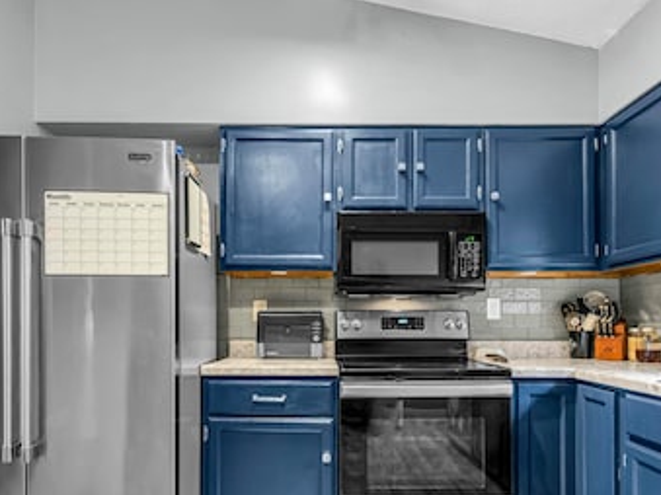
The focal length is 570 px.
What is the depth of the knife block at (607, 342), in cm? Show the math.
Opposite edges: (616, 322), (616, 361)
Physical span ≈ 20.0 cm
Span in pixels = 361 - 322 = 39 px
Depth = focal length × physical span / span in pixels = 570 × 20.0 / 39 = 292.3 cm
